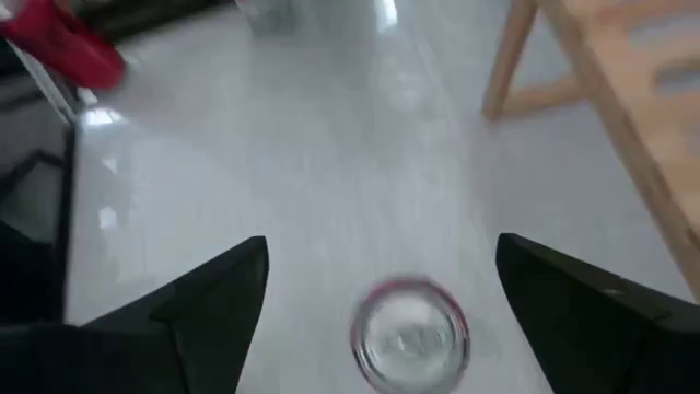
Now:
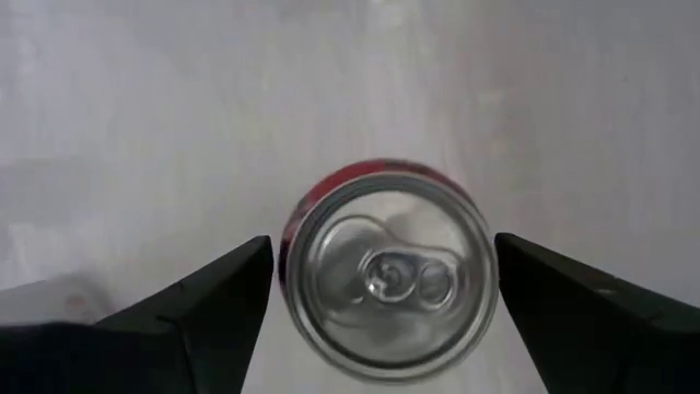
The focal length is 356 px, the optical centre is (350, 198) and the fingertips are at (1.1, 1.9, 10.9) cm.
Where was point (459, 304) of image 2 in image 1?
[447, 348]
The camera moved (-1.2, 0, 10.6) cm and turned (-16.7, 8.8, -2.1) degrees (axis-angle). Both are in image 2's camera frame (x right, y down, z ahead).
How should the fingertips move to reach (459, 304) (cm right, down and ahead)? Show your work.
Same point in image 1: (447, 348)
Lens distortion: small
With the camera's turn undone = (447, 348) rotated by (16.7, -8.8, 2.1) degrees = (382, 236)
Parallax in x = 382 - 459 = -77 px
Pixels from centre = 382 - 350 = 32 px
Depth = (focal length * move right - pixels from centre * move ahead) / parallax = (356 * (-1.2) - 32 * 10.6) / (-77) = (-427.2 - 339.2) / (-77) = -766.4 / (-77) = 10.0 cm
Right of the camera = (x - centre x) * depth / focal length = (459 - 350) * 10.0 / 356 = 3.1 cm
Down from the camera = (y - centre y) * depth / focal length = (304 - 198) * 10.0 / 356 = 3.0 cm
Offset = (right, down, depth) - fingertips = (3.1, 3.0, 10.0) - (1.1, 1.9, 10.9) = (2.0, 1.1, -0.9) cm
Is that point where the fingertips would close? maybe
